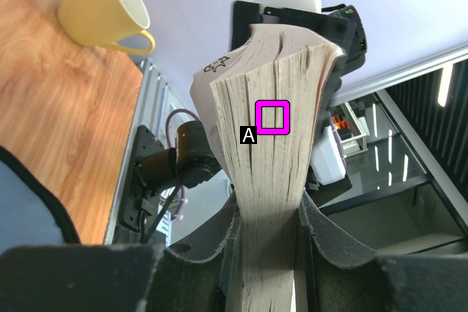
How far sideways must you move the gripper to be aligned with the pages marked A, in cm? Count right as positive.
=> 0.1
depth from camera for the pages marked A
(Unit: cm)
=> 8.5
